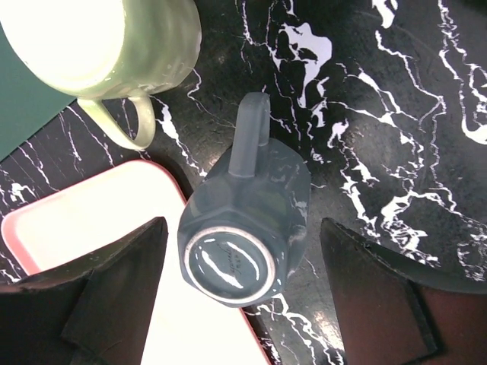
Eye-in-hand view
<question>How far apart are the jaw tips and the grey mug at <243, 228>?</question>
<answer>Approx. 0.7 cm</answer>
